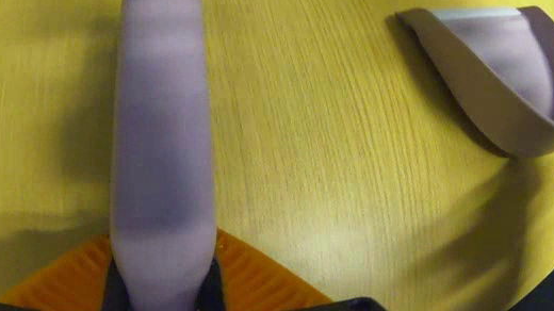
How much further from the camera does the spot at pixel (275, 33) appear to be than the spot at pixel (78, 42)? Roughly 35mm
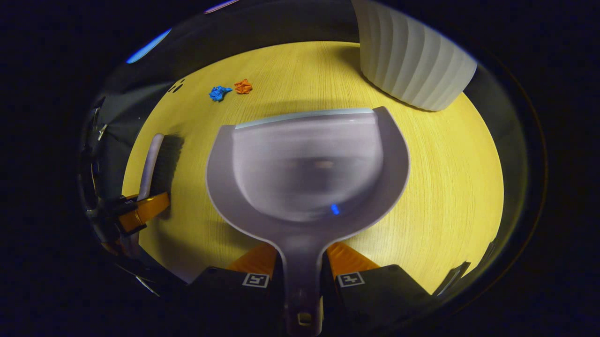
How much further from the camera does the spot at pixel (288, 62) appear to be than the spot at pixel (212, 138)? Roughly 36mm
